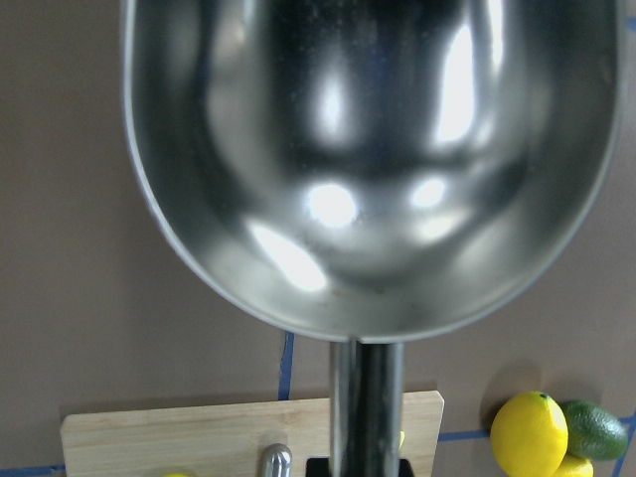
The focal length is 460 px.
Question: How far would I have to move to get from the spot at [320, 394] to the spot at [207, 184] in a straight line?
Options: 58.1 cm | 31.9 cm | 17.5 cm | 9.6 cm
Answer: 31.9 cm

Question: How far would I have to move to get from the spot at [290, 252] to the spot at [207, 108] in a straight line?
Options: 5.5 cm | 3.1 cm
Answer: 5.5 cm

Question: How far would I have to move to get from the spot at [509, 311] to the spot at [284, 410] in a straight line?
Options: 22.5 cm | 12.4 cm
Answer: 22.5 cm

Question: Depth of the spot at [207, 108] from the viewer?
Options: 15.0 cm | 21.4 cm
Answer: 15.0 cm

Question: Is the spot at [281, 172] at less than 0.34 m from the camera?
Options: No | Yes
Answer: Yes

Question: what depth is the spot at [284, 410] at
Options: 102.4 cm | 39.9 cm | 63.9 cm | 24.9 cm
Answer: 39.9 cm

